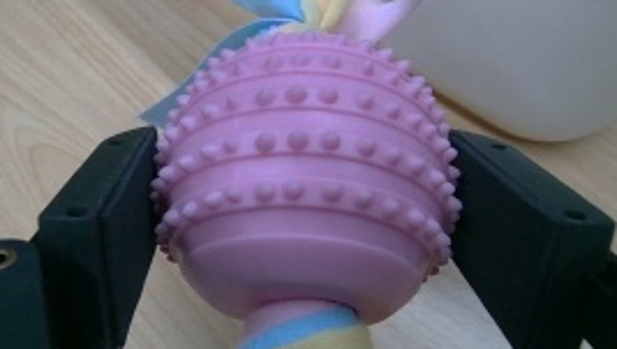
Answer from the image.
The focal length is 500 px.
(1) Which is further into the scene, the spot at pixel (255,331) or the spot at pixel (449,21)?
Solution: spot at pixel (449,21)
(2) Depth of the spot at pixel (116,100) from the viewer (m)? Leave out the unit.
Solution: 0.227
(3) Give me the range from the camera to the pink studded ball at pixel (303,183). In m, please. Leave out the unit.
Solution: 0.075
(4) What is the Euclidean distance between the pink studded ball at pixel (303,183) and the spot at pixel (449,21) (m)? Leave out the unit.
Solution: 0.138
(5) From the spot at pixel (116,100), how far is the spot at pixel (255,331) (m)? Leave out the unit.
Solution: 0.180
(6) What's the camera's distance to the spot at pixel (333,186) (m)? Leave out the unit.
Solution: 0.074
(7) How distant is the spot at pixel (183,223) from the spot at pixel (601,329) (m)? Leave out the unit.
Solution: 0.062
